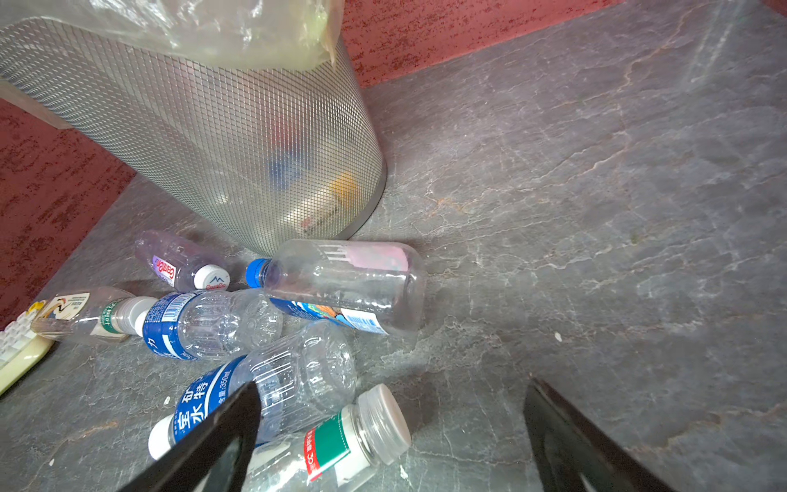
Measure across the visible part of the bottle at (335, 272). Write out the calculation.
Actual span: about 6.1 cm
Edge pixels: (331, 319), (339, 241)
Span in pixels = sqrt((339 - 331)^2 + (319 - 241)^2) = 78 px
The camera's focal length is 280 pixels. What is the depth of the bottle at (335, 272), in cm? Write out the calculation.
Distance = focal length * actual span / span in pixels = 280 * 6.1 / 78 = 21.9 cm
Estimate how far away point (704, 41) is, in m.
0.301
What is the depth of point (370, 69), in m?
0.515
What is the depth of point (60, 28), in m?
0.134
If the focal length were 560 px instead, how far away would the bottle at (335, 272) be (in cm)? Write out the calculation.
Distance = focal length * actual span / span in pixels = 560 * 6.1 / 78 = 43.8 cm
